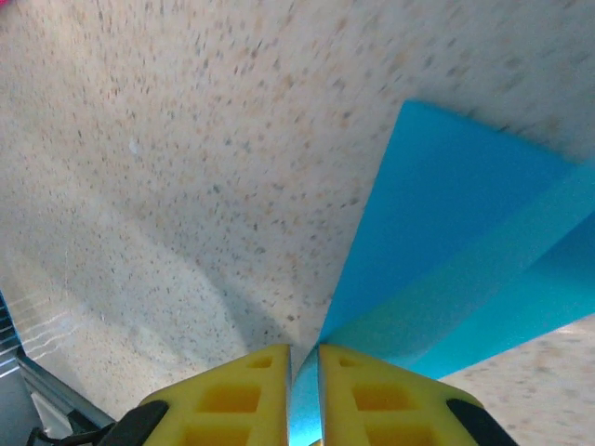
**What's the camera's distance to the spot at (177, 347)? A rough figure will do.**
26 centimetres

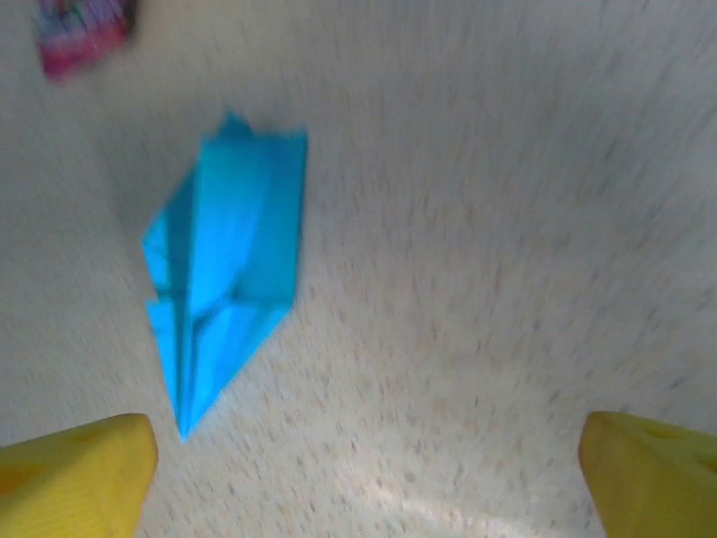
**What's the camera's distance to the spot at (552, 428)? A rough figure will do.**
19 centimetres

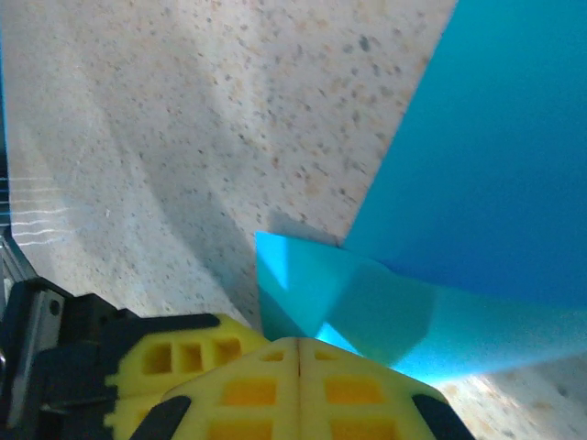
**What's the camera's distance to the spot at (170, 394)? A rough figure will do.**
7 centimetres

